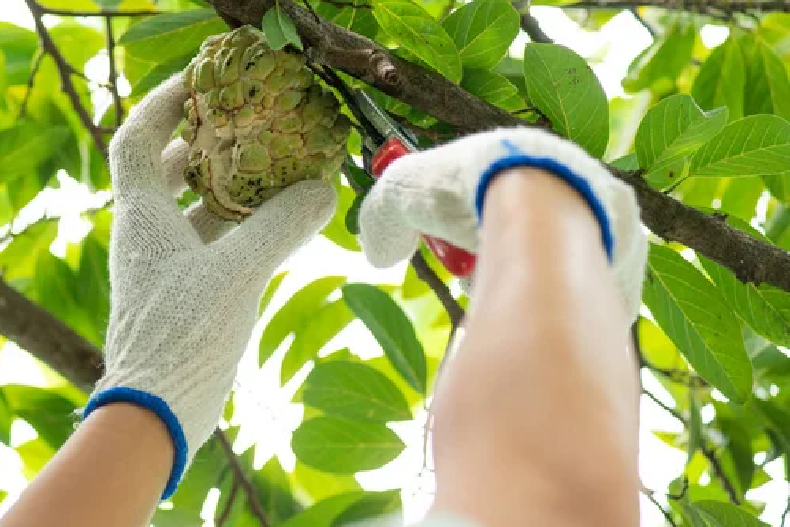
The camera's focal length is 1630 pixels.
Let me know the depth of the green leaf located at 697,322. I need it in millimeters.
953

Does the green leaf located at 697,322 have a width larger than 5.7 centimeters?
No.

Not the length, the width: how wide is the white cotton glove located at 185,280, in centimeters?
8.1

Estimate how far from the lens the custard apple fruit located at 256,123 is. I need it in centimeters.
85.7

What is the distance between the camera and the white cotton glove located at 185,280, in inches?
33.8

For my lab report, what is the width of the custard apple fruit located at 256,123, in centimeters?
8.4

